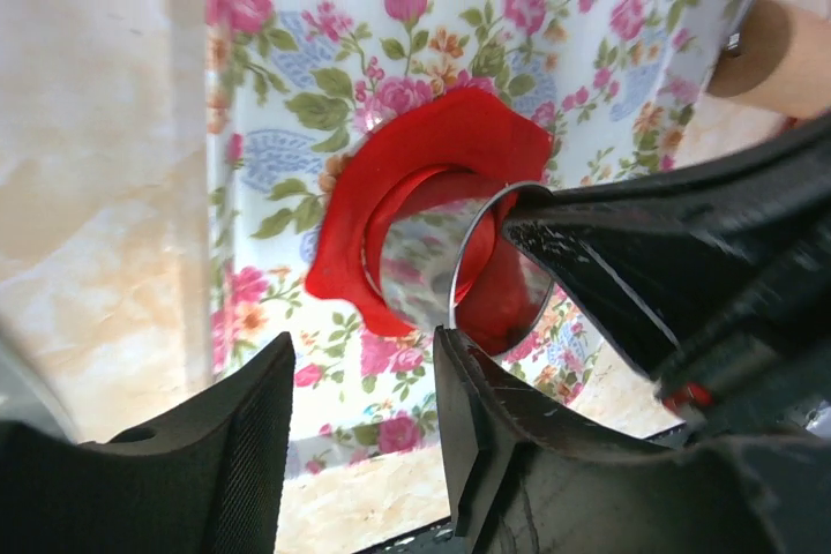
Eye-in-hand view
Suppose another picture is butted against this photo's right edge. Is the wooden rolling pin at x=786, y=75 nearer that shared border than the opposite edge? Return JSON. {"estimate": "yes"}
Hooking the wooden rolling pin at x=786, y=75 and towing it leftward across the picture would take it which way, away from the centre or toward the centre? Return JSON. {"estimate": "toward the centre"}
